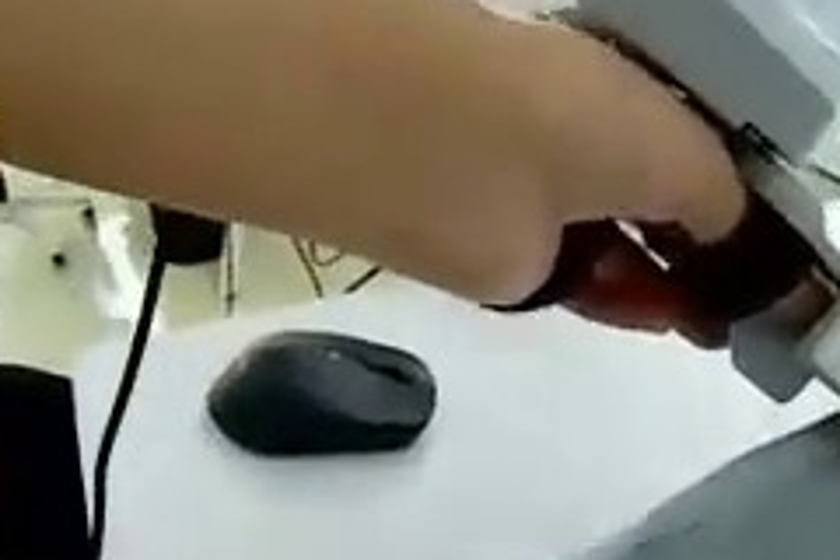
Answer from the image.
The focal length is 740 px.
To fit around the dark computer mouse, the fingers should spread 5 centimeters.
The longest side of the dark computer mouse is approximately 10 centimeters.
